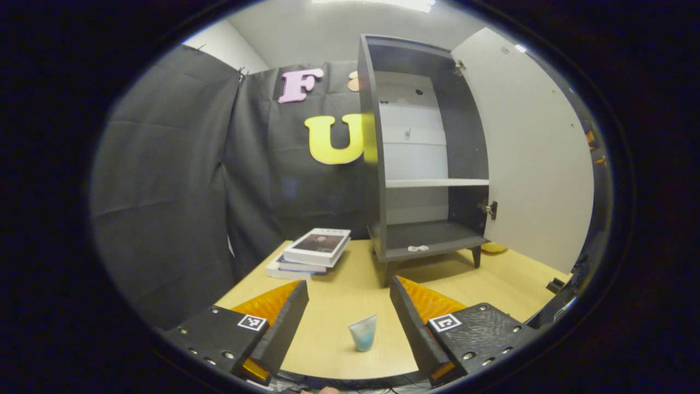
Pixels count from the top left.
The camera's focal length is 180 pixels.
Query: So how far is the surface at (344, 270) from the bench at (334, 306), in inches? Leave out the unit.
Result: 7.5
Query: Estimate the distance between the camera and the bench at (334, 306). Answer in inches. Leave out the unit.
Result: 14.1
Query: Calculate the distance from the surface at (287, 126) to the surface at (241, 95). Answer in inches. Leave out the unit.
Result: 16.0
